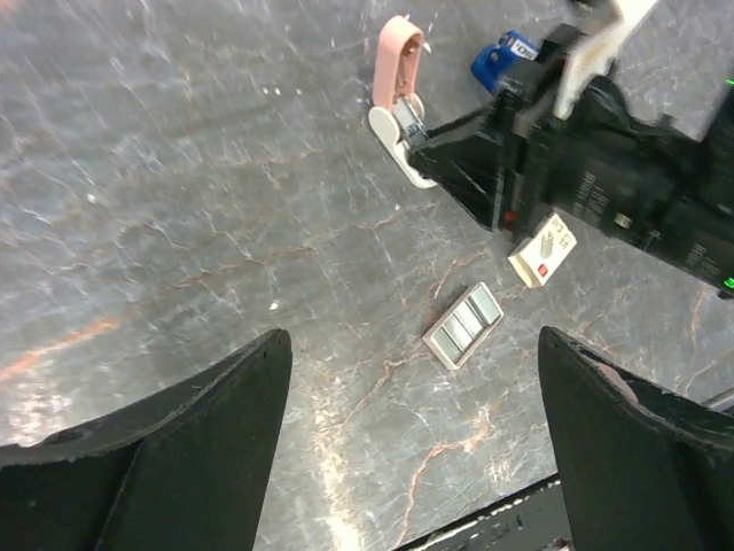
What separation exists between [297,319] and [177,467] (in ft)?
0.712

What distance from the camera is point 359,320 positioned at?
1.029 ft

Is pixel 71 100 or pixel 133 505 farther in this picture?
pixel 71 100

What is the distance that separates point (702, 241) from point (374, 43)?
24.9cm

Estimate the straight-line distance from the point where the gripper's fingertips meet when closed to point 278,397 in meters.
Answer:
0.042

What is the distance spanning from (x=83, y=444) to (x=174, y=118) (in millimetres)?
250

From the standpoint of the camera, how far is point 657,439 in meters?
0.070

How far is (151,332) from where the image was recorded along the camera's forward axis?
26.8cm

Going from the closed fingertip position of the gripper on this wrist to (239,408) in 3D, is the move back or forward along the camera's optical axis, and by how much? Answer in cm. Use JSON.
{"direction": "back", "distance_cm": 4.1}

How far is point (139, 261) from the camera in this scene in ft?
0.886

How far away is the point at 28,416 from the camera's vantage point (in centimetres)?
24.3

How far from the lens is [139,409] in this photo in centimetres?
9.3

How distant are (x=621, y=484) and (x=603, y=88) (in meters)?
0.193

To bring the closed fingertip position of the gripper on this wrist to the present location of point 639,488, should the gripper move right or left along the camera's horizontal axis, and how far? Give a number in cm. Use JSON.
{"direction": "right", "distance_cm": 3.0}

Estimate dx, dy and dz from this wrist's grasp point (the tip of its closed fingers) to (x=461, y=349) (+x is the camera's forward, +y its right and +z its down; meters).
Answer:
(0.185, 0.051, 0.031)

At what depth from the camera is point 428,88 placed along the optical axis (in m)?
0.358

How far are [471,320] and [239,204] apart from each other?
6.61 inches

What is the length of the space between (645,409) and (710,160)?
5.39 inches

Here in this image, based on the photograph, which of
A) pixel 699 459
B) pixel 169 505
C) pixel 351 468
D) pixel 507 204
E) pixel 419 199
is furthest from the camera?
pixel 419 199

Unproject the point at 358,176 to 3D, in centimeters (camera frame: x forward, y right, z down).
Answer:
(32.7, -0.5, -6.5)

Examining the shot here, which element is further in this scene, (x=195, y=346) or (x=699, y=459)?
(x=195, y=346)

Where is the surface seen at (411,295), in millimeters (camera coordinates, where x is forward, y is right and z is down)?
(330, 30, 13)

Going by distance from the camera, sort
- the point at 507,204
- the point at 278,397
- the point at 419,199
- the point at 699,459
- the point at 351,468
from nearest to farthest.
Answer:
the point at 699,459, the point at 278,397, the point at 507,204, the point at 351,468, the point at 419,199

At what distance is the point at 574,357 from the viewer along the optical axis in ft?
0.360

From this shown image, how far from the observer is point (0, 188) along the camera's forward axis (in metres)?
0.251

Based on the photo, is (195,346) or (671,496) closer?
(671,496)

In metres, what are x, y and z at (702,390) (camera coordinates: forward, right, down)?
(0.441, 0.321, 0.110)
